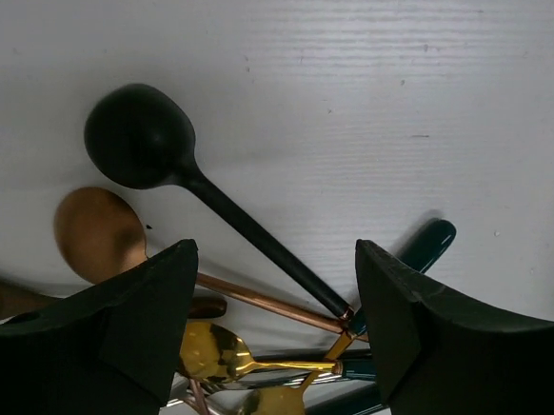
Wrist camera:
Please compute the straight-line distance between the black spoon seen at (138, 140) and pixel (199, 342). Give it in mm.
114 millimeters
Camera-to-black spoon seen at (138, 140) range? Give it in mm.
162 millimeters
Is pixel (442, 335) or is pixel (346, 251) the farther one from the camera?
Pixel (346, 251)
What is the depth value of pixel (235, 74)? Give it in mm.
179 millimeters
